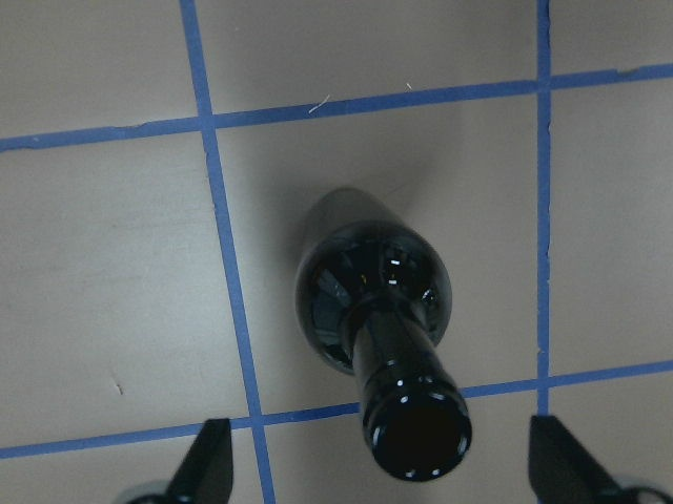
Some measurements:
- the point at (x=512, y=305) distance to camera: 0.388 m.
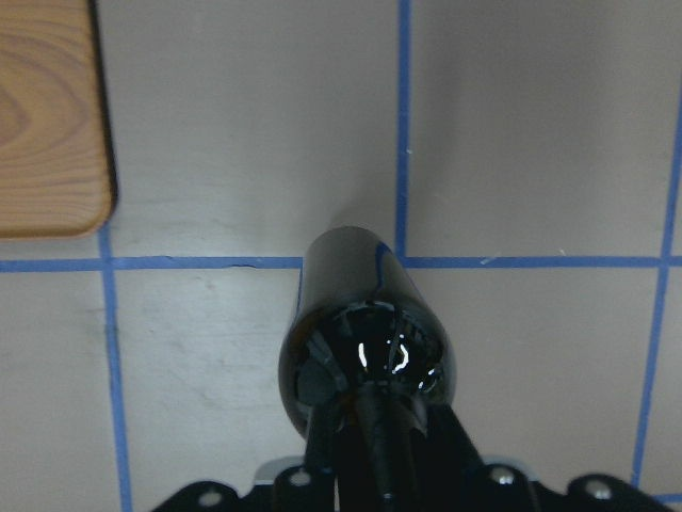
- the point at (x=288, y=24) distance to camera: 0.379 m.
